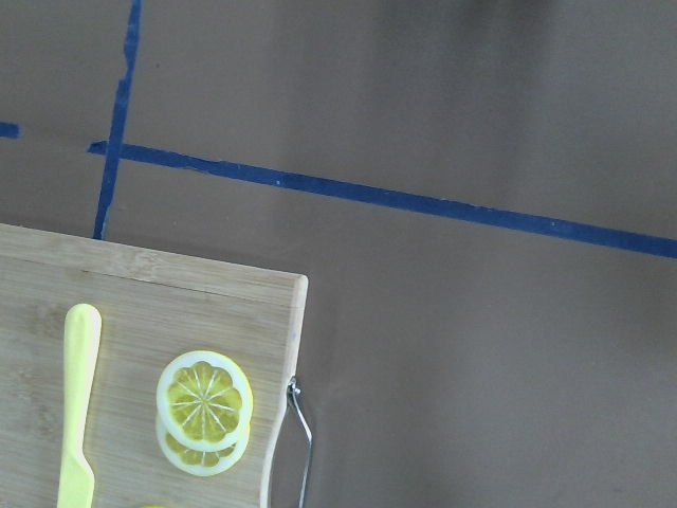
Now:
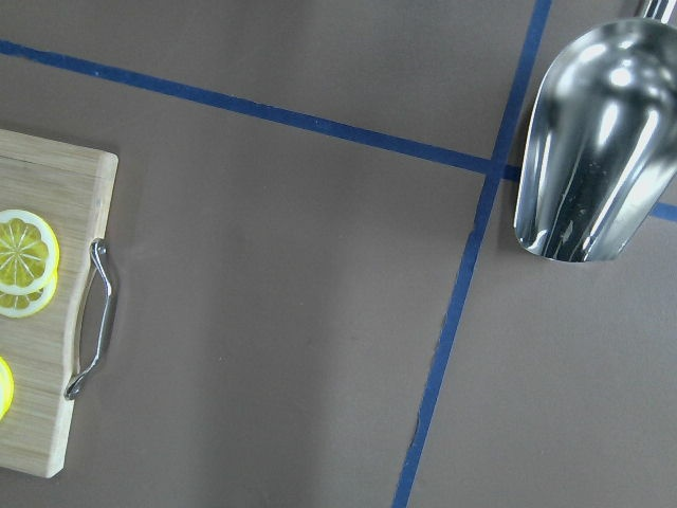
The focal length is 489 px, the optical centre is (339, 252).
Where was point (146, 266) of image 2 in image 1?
[346, 404]
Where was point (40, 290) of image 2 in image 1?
[233, 445]
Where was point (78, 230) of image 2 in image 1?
[273, 370]
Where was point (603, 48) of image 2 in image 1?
out of view
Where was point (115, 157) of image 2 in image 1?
[306, 279]
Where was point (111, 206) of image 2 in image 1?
[302, 336]
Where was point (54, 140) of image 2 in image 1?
[231, 261]
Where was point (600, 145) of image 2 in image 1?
out of view
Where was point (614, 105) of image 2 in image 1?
out of view
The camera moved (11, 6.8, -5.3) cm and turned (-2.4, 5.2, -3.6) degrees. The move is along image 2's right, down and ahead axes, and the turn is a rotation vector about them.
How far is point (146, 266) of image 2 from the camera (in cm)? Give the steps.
Match in image 1: (346, 404)
Lens distortion: small
Without the rotation = (346, 404) rotated by (2.4, -5.2, 3.6) degrees = (293, 381)
Shift in x = 293 - 146 = 147 px
Pixels from centre = 293 - 339 = -46 px
Depth = (focal length * move right - pixels from centre * move ahead) / shift = (489 * 11 - (-46) * (-5.3)) / 147 = (5379 - 243.8) / 147 = 5135.2 / 147 = 34.9 cm
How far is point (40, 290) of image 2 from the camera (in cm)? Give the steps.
Match in image 1: (233, 445)
Lens distortion: small
Without the rotation = (233, 445) rotated by (2.4, -5.2, 3.6) degrees = (176, 418)
Shift in x = 176 - 40 = 136 px
Pixels from centre = 176 - 339 = -163 px
Depth = (focal length * move right - pixels from centre * move ahead) / shift = (489 * 11 - (-163) * (-5.3)) / 136 = (5379 - 863.9) / 136 = 4515.1 / 136 = 33.2 cm
